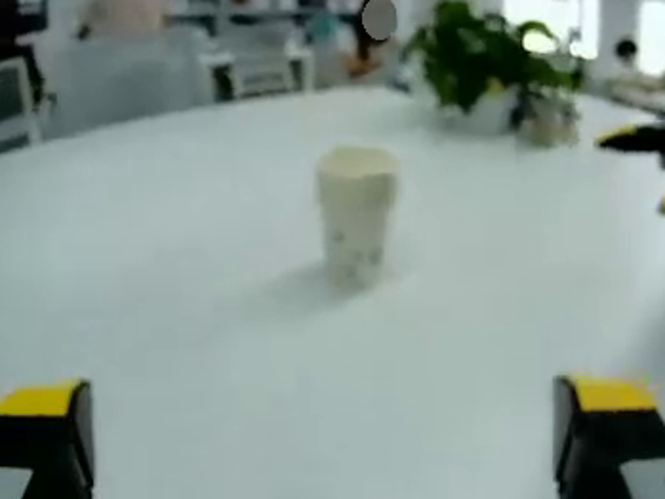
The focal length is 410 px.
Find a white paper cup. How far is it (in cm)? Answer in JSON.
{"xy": [357, 179], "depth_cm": 31.1}
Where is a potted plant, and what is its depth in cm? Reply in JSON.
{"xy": [481, 71], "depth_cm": 75.6}
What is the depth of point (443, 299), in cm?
34.4
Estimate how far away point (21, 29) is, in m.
2.103
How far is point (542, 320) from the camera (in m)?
0.307
